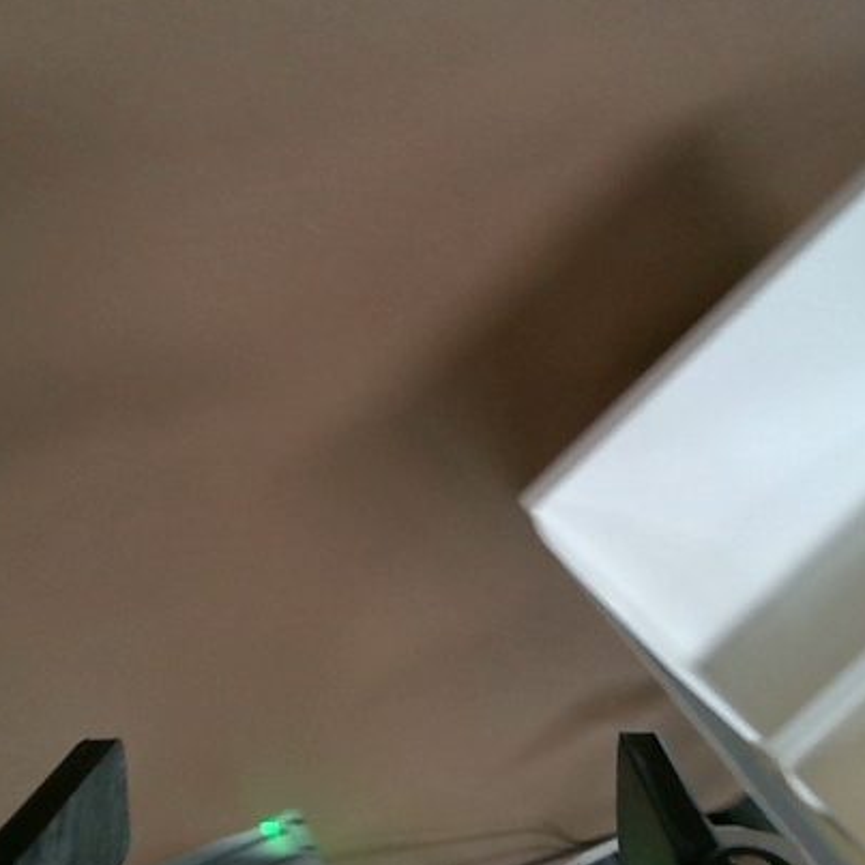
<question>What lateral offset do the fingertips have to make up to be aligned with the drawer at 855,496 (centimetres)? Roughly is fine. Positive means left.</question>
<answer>-23</answer>
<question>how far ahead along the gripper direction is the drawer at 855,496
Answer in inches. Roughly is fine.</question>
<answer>10</answer>
